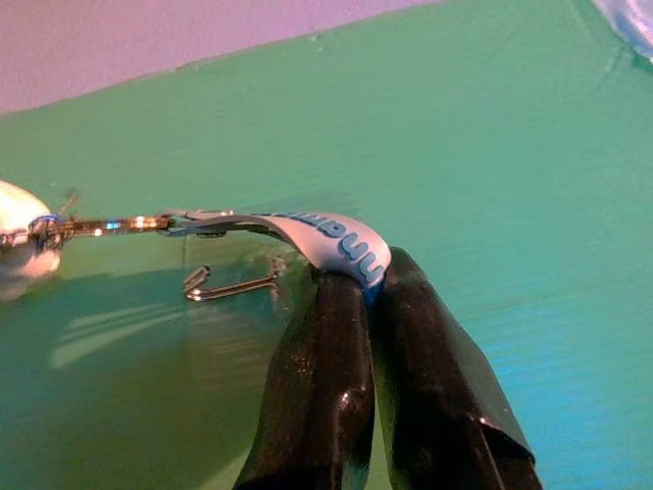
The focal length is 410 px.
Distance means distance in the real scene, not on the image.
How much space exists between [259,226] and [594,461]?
0.095 meters

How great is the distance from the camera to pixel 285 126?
14.9 cm

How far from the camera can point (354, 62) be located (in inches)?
6.20

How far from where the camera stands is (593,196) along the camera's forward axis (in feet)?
0.397

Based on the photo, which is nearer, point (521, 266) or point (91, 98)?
point (521, 266)

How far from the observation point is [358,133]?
143 millimetres

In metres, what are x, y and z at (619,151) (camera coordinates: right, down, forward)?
(0.090, -0.027, 0.126)

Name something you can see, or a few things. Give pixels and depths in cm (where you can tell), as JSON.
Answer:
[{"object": "pale blue strap", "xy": [342, 246], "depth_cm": 8.7}, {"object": "thin wire hook", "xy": [230, 287]}]

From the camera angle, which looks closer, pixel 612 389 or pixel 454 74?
pixel 612 389

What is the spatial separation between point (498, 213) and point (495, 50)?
0.068m

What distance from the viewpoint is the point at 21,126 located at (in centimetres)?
17.1

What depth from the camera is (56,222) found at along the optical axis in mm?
116

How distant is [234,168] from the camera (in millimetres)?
142

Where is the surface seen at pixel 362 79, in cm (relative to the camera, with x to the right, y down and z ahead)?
(1.3, -6.0, 15.3)

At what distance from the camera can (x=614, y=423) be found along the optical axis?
0.096 meters

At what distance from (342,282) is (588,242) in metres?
0.079

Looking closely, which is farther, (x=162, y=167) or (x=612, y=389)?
(x=162, y=167)

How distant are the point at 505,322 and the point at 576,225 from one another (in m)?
0.036
